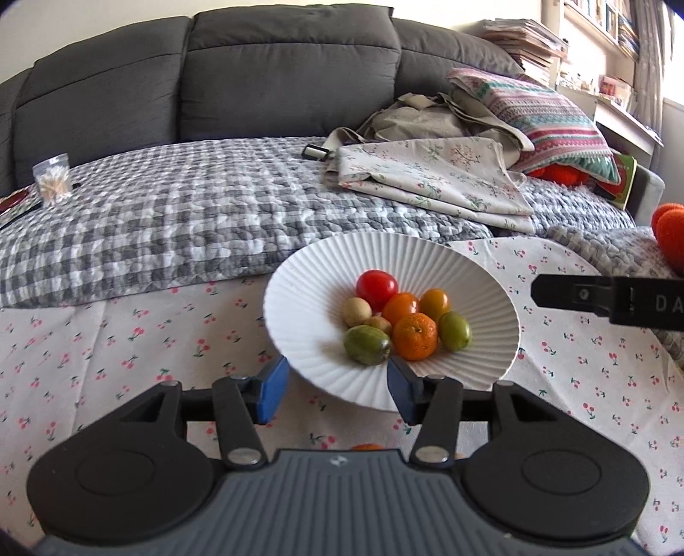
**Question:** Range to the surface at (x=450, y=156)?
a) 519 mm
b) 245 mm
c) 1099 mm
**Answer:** a)

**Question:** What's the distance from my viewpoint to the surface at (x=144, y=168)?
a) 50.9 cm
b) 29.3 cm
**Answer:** a)

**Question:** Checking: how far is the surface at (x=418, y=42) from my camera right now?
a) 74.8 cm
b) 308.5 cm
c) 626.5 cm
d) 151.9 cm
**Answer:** a)

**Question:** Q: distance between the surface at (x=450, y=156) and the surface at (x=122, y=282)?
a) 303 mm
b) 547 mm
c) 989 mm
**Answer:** b)

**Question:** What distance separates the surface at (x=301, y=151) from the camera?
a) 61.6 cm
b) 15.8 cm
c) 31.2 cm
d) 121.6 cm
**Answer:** a)

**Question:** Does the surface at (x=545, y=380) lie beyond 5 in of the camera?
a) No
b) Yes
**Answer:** b)

